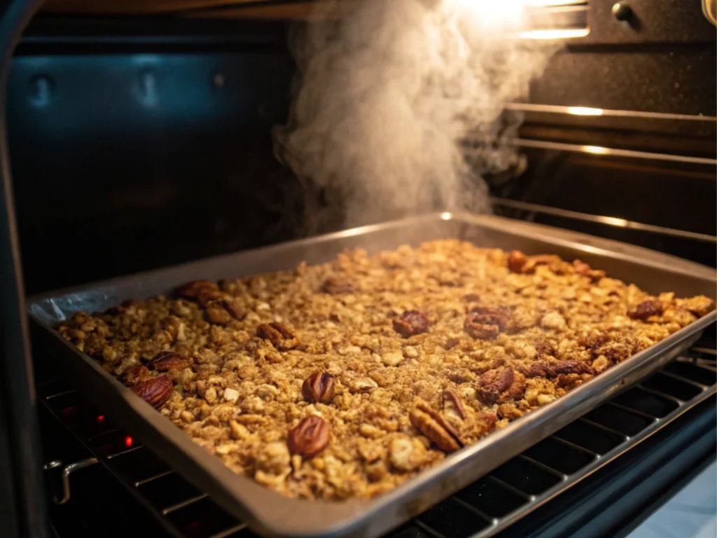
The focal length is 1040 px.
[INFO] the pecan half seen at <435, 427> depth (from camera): 0.513 m
